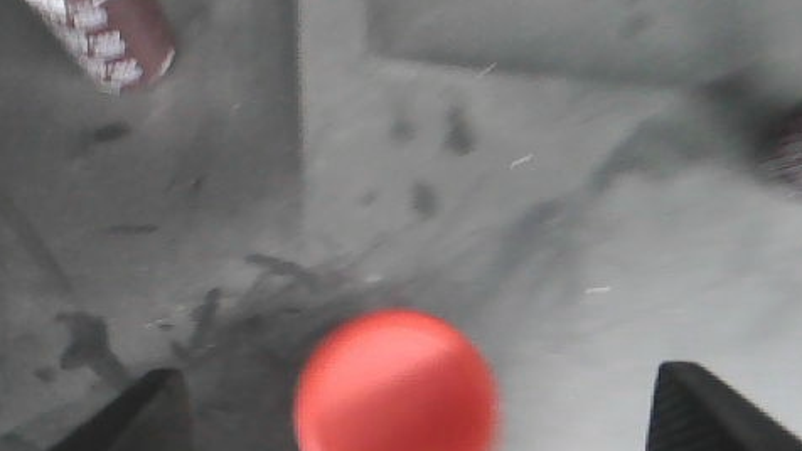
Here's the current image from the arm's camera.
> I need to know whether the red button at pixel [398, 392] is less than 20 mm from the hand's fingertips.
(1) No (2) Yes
1
